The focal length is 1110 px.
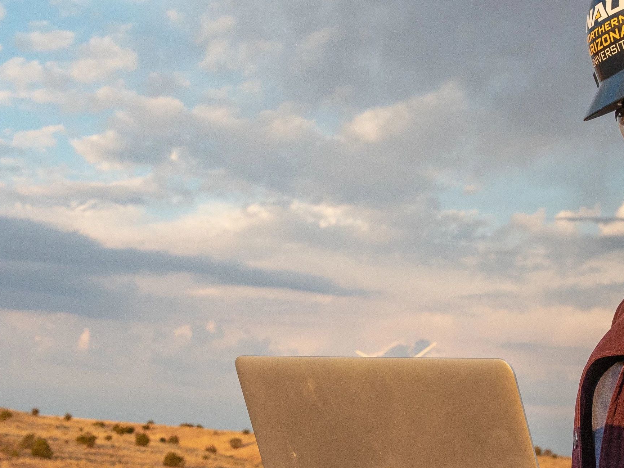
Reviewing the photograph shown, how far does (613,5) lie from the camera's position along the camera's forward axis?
2.68 metres

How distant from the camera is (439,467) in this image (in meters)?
2.06

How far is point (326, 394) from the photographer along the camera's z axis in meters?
2.33

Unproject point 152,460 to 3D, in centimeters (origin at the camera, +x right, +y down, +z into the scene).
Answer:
(-817, 1169, 5631)

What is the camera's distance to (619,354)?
2.78m

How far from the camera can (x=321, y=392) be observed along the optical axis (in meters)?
2.35

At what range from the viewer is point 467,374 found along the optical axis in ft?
6.41

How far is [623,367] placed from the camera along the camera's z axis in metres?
2.69

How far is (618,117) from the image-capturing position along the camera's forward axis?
8.88ft

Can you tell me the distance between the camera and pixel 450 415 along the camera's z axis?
2.00m
